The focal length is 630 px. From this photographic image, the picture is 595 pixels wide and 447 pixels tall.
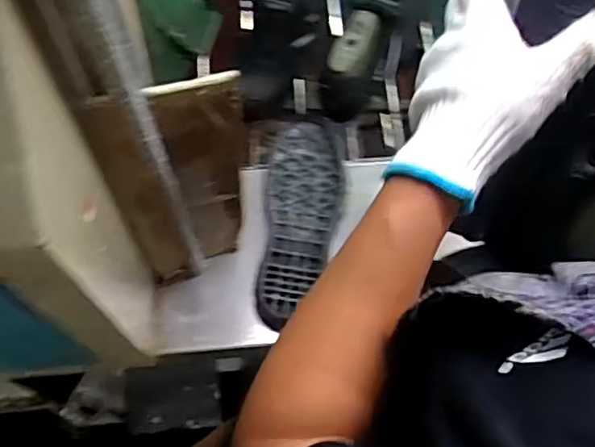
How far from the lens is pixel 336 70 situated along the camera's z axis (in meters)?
0.83

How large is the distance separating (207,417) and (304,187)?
370 mm

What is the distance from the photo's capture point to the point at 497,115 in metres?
0.38

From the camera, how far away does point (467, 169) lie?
38.8 cm

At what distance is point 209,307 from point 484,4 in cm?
49.5

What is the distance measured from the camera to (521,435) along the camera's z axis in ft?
0.73

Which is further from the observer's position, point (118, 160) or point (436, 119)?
point (118, 160)

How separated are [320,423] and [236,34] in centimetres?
66.3

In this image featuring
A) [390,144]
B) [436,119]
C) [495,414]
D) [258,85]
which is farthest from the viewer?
[390,144]

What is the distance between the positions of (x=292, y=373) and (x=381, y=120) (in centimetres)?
96.2

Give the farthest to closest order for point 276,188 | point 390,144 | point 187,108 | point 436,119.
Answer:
point 390,144, point 276,188, point 187,108, point 436,119

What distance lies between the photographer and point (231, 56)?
0.89m

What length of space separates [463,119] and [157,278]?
1.589 feet

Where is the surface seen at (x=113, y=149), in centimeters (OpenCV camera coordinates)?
(-15.0, -6.0, 50.9)

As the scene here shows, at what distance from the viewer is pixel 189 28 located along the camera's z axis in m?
0.87

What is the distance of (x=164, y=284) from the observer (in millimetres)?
768

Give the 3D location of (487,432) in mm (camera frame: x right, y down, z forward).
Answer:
(73, 80, 239)

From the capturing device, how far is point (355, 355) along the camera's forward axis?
361 mm

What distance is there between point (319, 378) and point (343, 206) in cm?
48.1

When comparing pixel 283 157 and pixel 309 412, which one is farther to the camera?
pixel 283 157

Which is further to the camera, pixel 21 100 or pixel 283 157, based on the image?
pixel 283 157

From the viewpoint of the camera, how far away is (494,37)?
0.40 meters

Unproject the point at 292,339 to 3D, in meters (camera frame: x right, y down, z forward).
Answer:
(-0.003, 0.068, 0.370)
